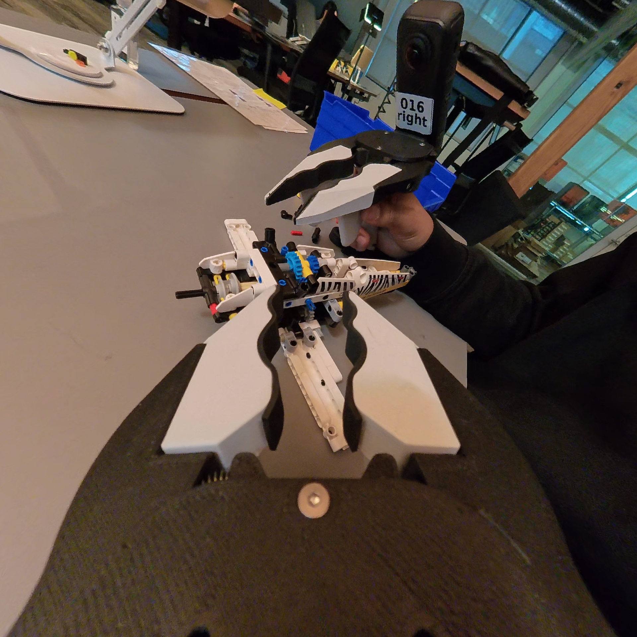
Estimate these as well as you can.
Note to self: check how much farther the grey worktop at (87, 207) is from the camera than pixel (261, 449). Give it in centimeters. Answer in JSON.
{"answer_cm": 13.8}
I'd like to know which is nearer the camera: pixel (164, 38) or the building-brick model at (276, 272). Answer in JSON.
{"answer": "building-brick model at (276, 272)"}
From the grey worktop at (87, 207), how far is the building-brick model at (276, 272)? Give it in centimeters. Answer in JSON.
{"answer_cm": 16.7}
Which is farther away in this picture, pixel (49, 268) or pixel (599, 455)? Answer in JSON.
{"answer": "pixel (599, 455)"}
